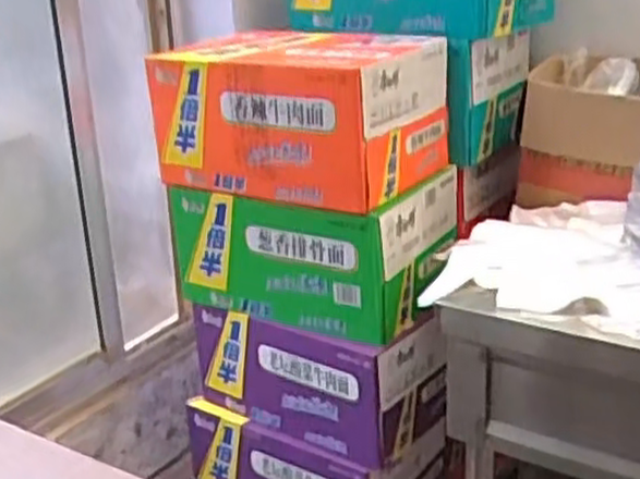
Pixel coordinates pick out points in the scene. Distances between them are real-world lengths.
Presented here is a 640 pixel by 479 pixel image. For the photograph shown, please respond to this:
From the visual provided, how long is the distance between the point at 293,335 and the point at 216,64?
18.18 inches

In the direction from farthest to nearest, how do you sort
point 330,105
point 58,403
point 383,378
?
point 58,403
point 383,378
point 330,105

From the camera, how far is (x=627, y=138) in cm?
134.6

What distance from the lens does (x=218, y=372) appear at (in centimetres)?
159.4

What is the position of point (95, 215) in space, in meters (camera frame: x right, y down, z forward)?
(-0.430, -0.047, 1.624)

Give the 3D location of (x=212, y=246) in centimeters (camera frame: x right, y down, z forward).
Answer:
(-18.8, 1.2, 147.4)

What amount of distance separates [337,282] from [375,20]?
497 millimetres

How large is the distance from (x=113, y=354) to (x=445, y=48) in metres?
0.883

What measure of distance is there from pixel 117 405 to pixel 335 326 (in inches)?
22.10

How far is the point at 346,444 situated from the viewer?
4.685ft

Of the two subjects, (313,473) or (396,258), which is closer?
(396,258)

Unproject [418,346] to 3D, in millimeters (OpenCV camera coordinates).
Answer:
(164, 179, 1416)

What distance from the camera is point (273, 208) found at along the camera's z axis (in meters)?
1.365

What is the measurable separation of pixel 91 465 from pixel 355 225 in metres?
0.557

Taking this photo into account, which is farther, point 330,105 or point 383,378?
point 383,378

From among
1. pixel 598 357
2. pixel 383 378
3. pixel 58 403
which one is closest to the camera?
pixel 598 357

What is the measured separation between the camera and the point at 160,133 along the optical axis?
4.785ft

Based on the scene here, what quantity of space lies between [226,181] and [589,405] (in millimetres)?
660

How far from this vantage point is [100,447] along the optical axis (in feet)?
5.655

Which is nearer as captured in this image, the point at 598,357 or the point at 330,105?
the point at 598,357

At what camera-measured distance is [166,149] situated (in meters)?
1.461

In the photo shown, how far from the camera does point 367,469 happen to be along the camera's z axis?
1430 mm

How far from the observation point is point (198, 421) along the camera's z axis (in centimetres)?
160.8
